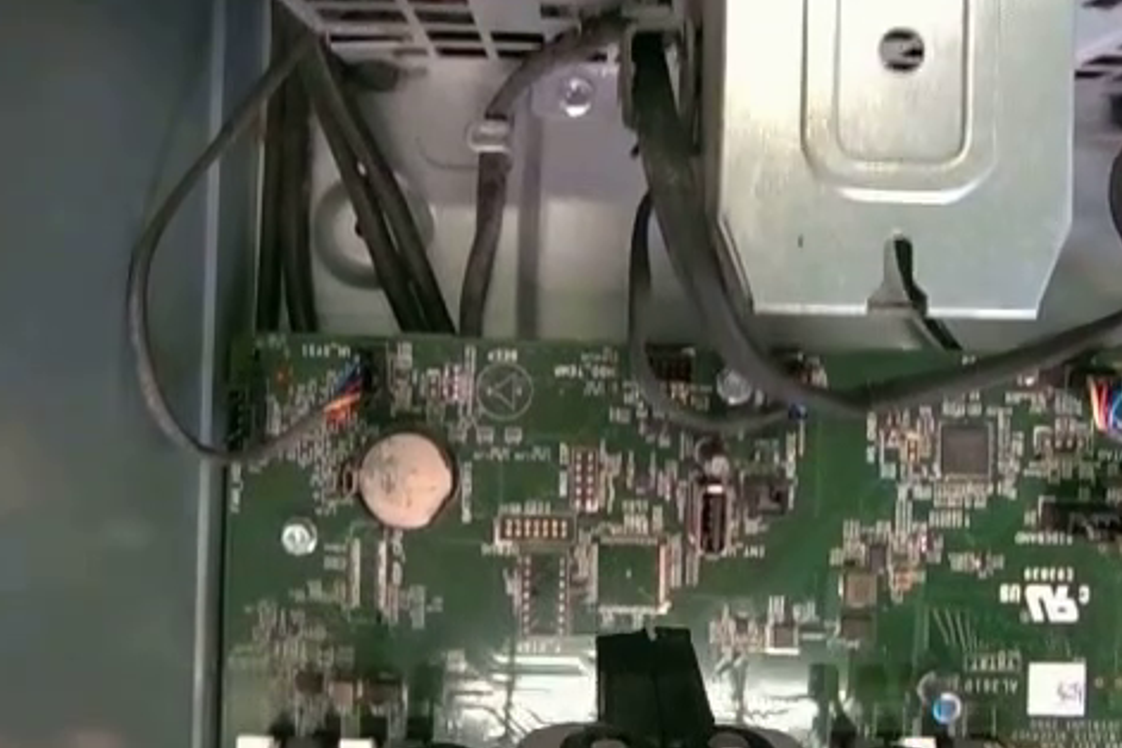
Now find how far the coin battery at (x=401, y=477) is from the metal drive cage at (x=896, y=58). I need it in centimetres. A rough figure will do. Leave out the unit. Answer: 13
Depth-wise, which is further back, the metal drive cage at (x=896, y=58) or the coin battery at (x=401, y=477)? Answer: coin battery
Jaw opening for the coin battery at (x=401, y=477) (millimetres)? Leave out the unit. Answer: 20
